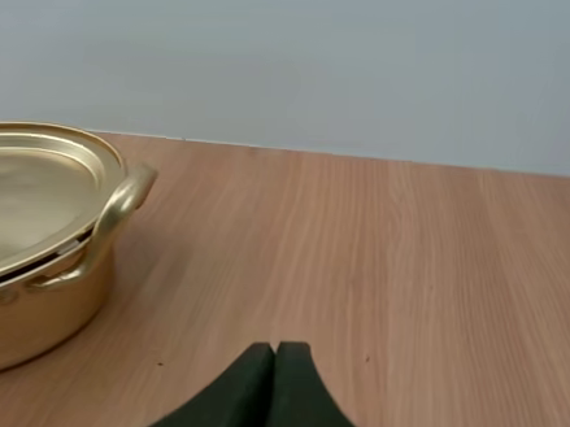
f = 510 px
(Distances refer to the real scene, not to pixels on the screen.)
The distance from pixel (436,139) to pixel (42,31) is 369 millimeters.
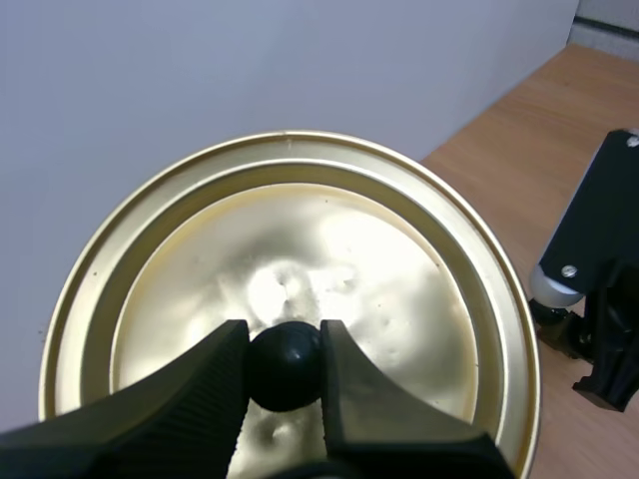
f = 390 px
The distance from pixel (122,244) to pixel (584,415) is 400 millimeters.
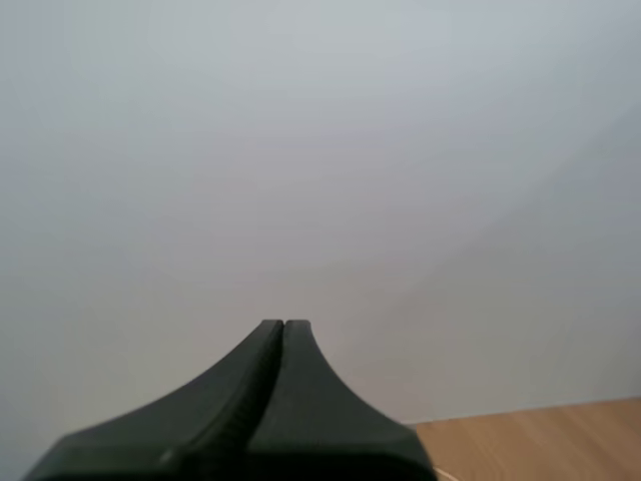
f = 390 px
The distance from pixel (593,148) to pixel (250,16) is 471 millimeters.
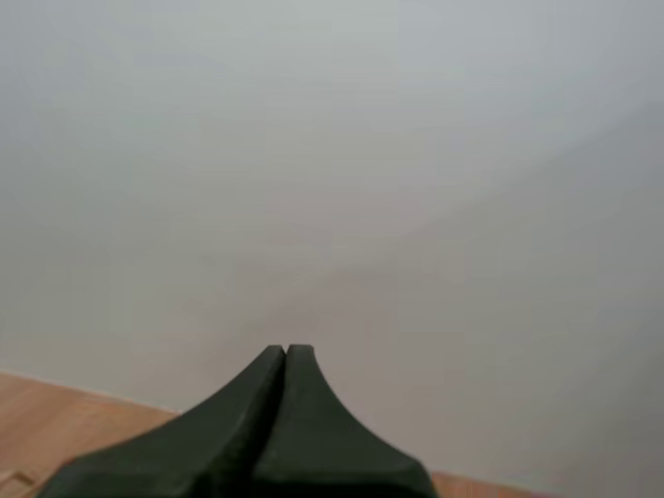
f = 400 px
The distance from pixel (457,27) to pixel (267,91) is 207 millimeters.
